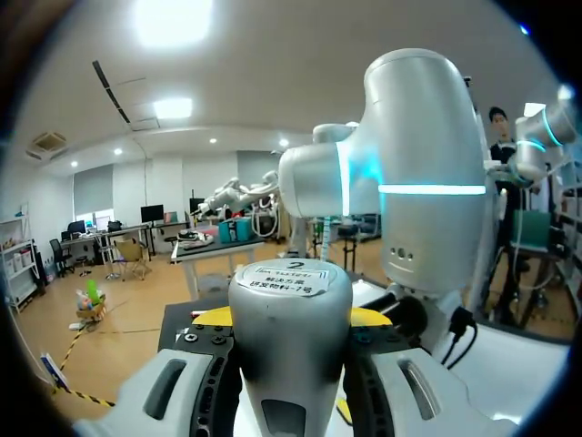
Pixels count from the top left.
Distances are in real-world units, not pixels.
Q: distance between the spot at pixel (158, 95) and the spot at pixel (386, 280)? Measured point to point, the spot at pixel (158, 95) and the spot at pixel (386, 280) are 3.90 meters apart.
Could you check which is nearer to the camera, the spot at pixel (426, 313) or the spot at pixel (140, 283)? Between the spot at pixel (140, 283) and the spot at pixel (426, 313), the nearer to the camera turns out to be the spot at pixel (426, 313).
which one closer to camera, the spot at pixel (253, 111) or the spot at pixel (386, 280)? Looking at the spot at pixel (253, 111) and the spot at pixel (386, 280), what sits nearer the lens is the spot at pixel (386, 280).
In this picture, how far from the camera is the spot at pixel (276, 66)? The distance between the lens and the spot at pixel (276, 66) is 1.70 meters.
How far away from the viewer does the spot at pixel (185, 187) sit? Looking through the camera, the spot at pixel (185, 187) is about 4.14 meters away.
Camera distance of the spot at pixel (158, 95)? The camera is separated from the spot at pixel (158, 95) by 1.64 meters.
